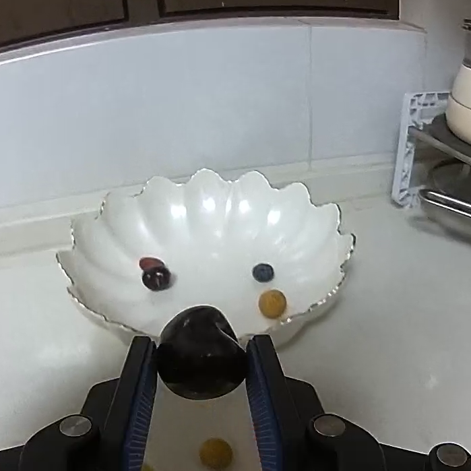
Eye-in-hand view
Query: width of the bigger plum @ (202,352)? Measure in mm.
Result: 25 millimetres
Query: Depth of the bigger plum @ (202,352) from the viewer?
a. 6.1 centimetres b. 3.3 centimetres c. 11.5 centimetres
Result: c
